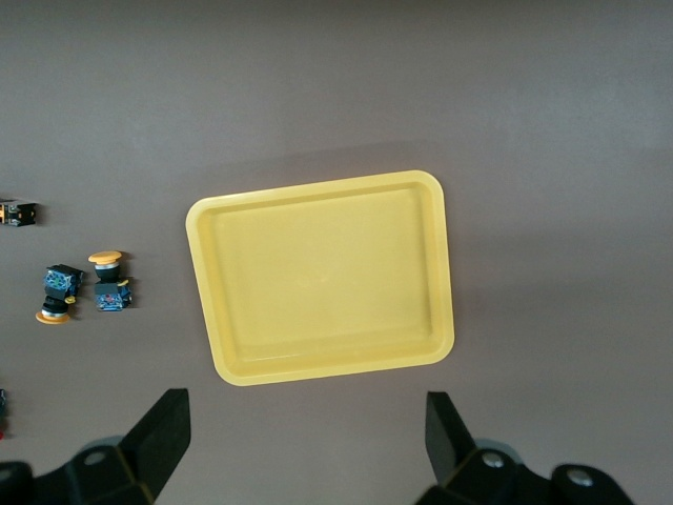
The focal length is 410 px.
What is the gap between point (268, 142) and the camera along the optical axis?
531 millimetres

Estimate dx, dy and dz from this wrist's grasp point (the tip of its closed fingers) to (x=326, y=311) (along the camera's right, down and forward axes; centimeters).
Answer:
(-0.7, 2.2, 41.1)

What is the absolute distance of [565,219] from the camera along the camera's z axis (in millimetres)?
546

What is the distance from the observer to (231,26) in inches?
19.86

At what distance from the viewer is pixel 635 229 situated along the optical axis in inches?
21.58

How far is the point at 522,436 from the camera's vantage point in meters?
0.61

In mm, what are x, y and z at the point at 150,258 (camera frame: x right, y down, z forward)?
(-262, 6, 564)

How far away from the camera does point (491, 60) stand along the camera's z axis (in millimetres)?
509

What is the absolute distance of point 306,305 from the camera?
57.4 centimetres

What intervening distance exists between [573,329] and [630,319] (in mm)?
81

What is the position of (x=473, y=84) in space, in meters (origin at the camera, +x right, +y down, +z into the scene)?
(0.171, -0.216, 0.515)

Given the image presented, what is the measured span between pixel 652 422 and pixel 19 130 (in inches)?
38.74

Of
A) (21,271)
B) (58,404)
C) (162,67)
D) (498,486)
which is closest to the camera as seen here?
(498,486)

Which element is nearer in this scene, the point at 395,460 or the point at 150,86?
the point at 150,86

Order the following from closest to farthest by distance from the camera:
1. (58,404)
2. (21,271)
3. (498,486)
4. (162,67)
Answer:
1. (498,486)
2. (162,67)
3. (21,271)
4. (58,404)

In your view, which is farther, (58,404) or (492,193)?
(58,404)

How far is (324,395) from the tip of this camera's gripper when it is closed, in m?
0.46

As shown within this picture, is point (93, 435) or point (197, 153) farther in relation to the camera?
point (93, 435)

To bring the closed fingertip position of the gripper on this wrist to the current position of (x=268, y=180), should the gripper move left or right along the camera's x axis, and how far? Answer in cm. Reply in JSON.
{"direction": "left", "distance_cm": 8.3}

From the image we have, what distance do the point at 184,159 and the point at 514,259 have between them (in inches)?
18.33

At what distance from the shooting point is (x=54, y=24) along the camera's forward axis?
1.659 ft

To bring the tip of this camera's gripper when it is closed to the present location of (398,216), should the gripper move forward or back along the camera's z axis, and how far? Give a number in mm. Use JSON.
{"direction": "forward", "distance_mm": 383}

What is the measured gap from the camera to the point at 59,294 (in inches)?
21.60

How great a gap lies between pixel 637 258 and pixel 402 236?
0.33 m

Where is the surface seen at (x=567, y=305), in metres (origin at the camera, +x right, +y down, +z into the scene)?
(0.322, 0.073, 0.570)

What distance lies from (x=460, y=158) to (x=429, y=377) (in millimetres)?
312

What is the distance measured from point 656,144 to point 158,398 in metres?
0.78
